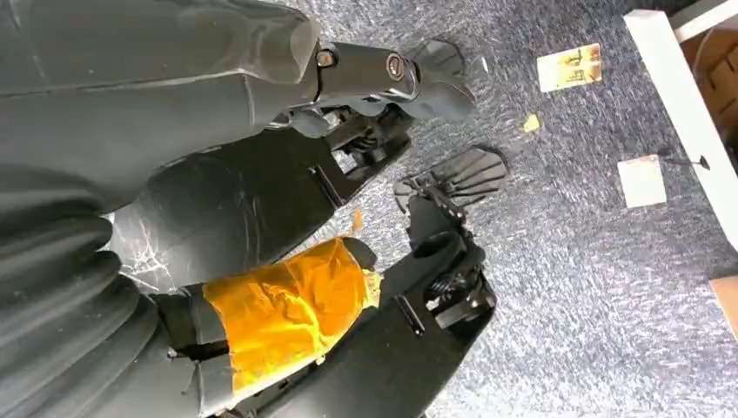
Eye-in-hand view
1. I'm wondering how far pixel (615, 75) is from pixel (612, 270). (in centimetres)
Looks like 34.7 centimetres.
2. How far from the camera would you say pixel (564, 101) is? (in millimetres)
I'd estimate 573 millimetres.
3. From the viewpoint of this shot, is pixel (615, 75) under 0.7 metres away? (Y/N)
Y
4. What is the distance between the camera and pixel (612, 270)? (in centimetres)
Its depth is about 68.0 centimetres.
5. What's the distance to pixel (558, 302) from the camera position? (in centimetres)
About 75.5 centimetres from the camera.
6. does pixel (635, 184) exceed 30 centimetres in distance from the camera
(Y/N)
Y
